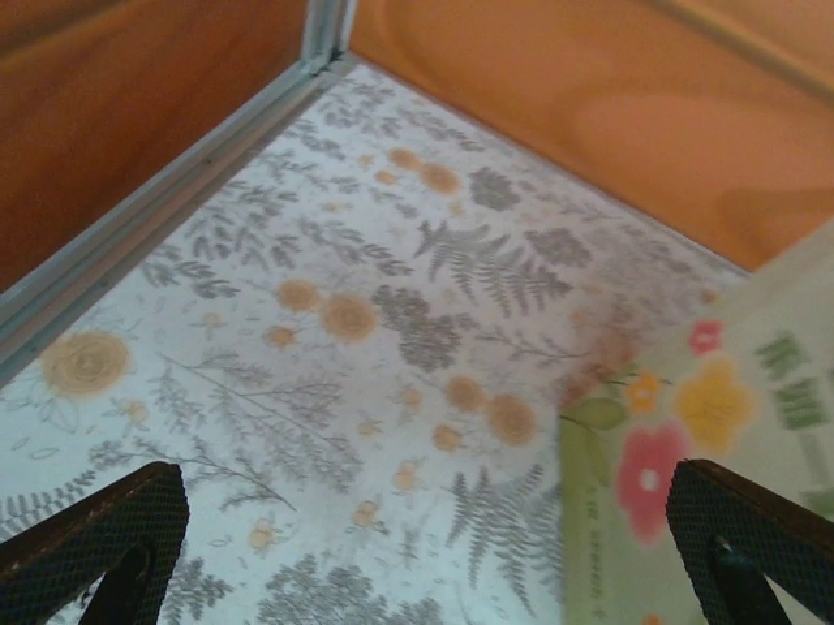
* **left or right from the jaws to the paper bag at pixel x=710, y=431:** right
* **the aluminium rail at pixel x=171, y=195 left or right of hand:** left
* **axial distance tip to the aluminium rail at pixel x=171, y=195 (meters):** 0.343
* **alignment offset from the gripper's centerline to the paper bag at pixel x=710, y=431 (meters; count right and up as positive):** (0.140, -0.090)
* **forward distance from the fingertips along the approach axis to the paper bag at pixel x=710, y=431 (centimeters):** 12.5
